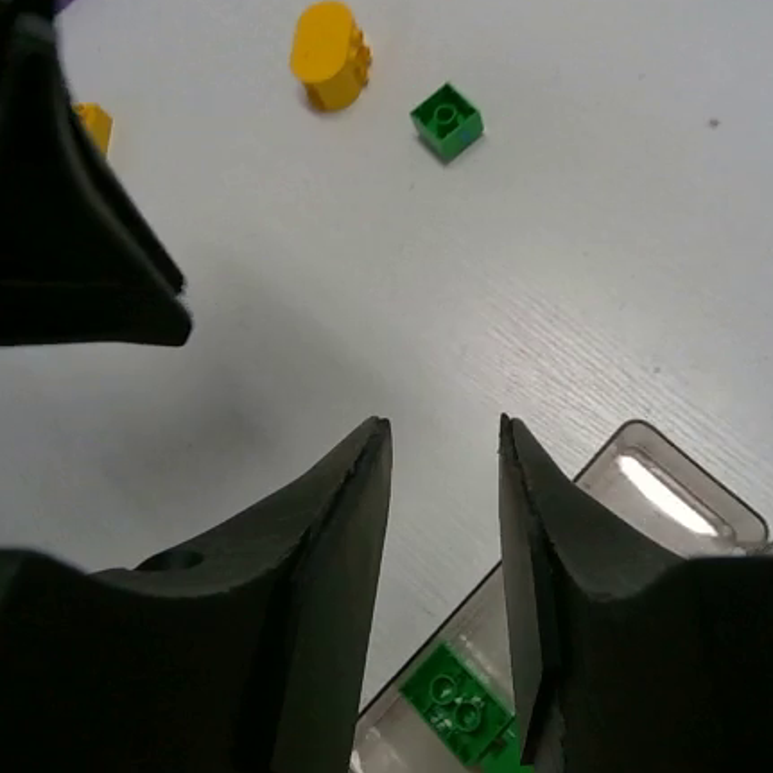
Operator: If the gripper moved left, as seen from its wrist camera, would that carry it toward the rounded yellow lego at (x=332, y=51)?
A) no B) yes
Robot: B
Operator: If this image were spun half a turn, would the gripper appear right of the rounded yellow lego at (x=332, y=51)?
A) no B) yes
Robot: A
